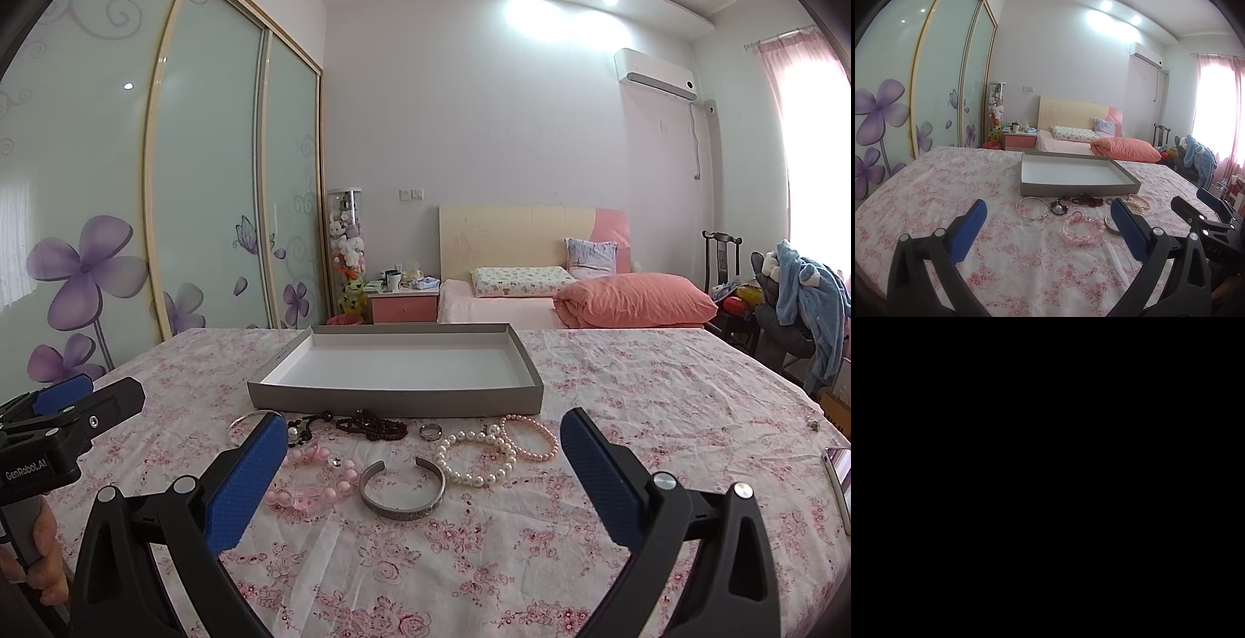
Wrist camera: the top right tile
**Question:** How far does point (1022,266) lie from the point of view of this shot? [inches] Tell me briefly.
**Answer:** Somewhere near 6.5 inches.

**Question:** Does point (1106,206) sit beyond the 6 inches mark from the camera? (yes/no)
**Answer:** Yes.

**Question:** Point (1058,173) and point (1015,52): distance? [inches] Tell me briefly.
**Answer:** 92.1 inches

**Question:** Please report the distance between the lens and point (938,146). [inches] Tell me briefly.
**Answer:** Point (938,146) sits about 20.5 inches away.

